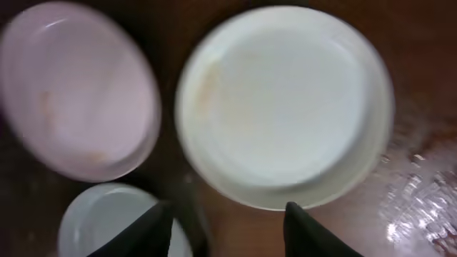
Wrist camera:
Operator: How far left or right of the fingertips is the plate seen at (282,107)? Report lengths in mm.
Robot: 53 millimeters right
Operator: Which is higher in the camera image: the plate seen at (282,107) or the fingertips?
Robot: the plate seen at (282,107)
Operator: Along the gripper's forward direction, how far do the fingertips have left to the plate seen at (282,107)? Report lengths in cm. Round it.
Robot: 14 centimeters
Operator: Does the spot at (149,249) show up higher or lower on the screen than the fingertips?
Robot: lower
